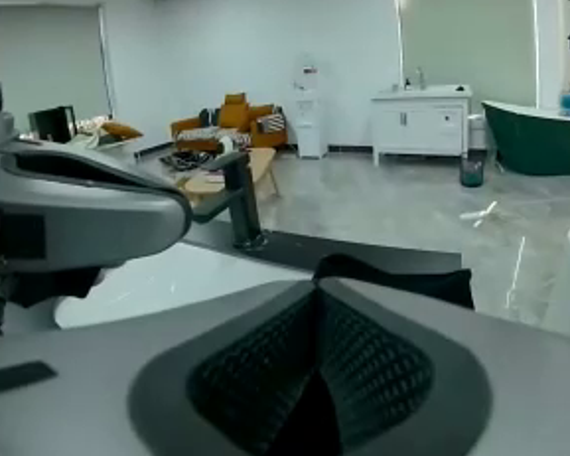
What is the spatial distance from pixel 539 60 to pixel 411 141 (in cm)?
176.5

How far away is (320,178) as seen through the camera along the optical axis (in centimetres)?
309.4

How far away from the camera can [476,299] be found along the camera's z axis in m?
1.328

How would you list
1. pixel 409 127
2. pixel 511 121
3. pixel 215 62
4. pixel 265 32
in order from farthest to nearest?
pixel 215 62 → pixel 265 32 → pixel 409 127 → pixel 511 121

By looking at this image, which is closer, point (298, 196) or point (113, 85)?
point (298, 196)

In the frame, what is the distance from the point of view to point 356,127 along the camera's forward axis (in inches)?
139.07

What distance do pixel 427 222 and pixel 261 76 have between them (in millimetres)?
3076

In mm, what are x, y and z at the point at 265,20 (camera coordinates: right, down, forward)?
(-337, -2753, 3352)

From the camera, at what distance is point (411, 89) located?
2854 mm

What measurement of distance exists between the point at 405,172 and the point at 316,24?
2172mm

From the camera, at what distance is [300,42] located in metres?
3.294

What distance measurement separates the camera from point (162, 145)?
5083mm

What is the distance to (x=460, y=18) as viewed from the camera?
92.16 inches

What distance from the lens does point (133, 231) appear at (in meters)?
0.118

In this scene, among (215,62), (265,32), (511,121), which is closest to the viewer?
(511,121)

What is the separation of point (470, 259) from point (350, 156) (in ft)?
7.538

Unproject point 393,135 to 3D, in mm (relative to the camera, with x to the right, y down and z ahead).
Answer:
(1148, -941, 2880)

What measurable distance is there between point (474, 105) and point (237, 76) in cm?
330.1

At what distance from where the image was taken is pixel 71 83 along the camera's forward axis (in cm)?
368.7

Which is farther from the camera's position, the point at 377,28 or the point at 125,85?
the point at 125,85

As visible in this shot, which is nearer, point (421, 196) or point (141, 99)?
point (421, 196)

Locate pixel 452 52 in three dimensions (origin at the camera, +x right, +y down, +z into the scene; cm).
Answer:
(189.5, -187.7, 258.1)

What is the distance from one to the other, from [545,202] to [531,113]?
0.933m
